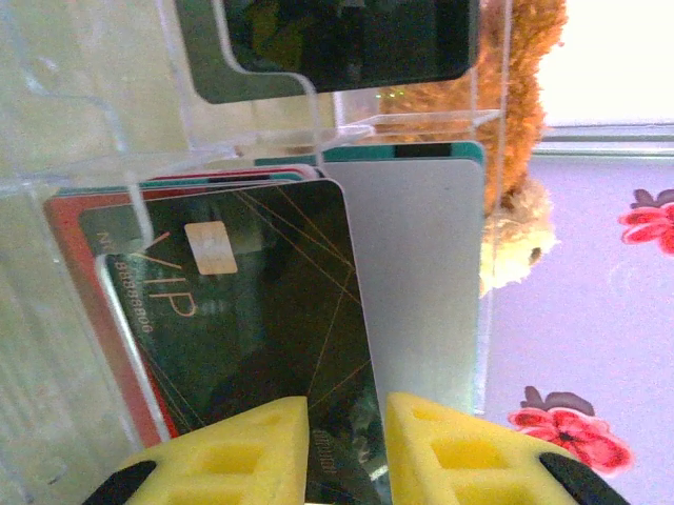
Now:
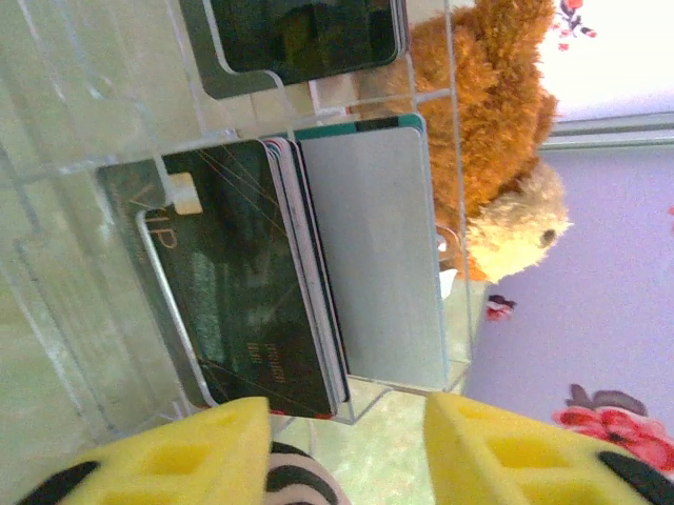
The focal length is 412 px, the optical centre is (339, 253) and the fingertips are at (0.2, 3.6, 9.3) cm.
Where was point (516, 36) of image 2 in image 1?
[528, 45]
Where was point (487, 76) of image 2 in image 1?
[499, 87]
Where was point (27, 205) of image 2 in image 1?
out of view
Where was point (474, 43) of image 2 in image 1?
[491, 49]
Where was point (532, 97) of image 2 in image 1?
[533, 110]
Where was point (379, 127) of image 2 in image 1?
[427, 155]
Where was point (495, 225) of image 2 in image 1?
[486, 243]
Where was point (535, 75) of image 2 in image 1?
[537, 87]
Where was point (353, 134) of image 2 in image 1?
[392, 160]
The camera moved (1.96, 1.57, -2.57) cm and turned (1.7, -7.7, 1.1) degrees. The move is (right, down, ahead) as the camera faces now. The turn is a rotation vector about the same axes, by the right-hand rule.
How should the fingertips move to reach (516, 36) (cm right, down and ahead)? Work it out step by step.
Match in image 1: (528, 45)
Lens distortion: small
Corrected for the turn = (528, 45) rotated by (-1.7, 7.7, -1.1) degrees = (592, 41)
Parallax in x = 592 - 516 = 76 px
Pixels from centre = 592 - 339 = 253 px
Depth = (focal length * move right - pixels from centre * move ahead) / parallax = (412 * 1.96 - 253 * (-2.57)) / 76 = (807.52 - (-650.21)) / 76 = 1457.73 / 76 = 19.2 cm
Right of the camera: about 8.4 cm
Down from the camera: about -10.3 cm
From the fingertips = (right, down, depth) - fingertips = (8.4, -10.3, 19.2) - (0.2, 3.6, 9.3) = (8.2, -13.9, 9.9) cm
If I closed now, would that point be between the fingertips? no
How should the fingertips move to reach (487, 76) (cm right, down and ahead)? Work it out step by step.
Match in image 1: (499, 87)
Lens distortion: small
Corrected for the turn = (499, 87) rotated by (-1.7, 7.7, -1.1) degrees = (561, 87)
Parallax in x = 561 - 487 = 74 px
Pixels from centre = 561 - 339 = 222 px
Depth = (focal length * move right - pixels from centre * move ahead) / parallax = (412 * 1.96 - 222 * (-2.57)) / 74 = (807.52 - (-570.54)) / 74 = 1378.06 / 74 = 18.6 cm
Right of the camera = (x - centre x) * depth / focal length = (487 - 339) * 18.6 / 412 = 6.7 cm
Down from the camera = (y - centre y) * depth / focal length = (76 - 253) * 18.6 / 412 = -8.0 cm
From the fingertips = (right, down, depth) - fingertips = (6.7, -8.0, 18.6) - (0.2, 3.6, 9.3) = (6.5, -11.6, 9.3) cm
If I closed now, would that point be between the fingertips? no
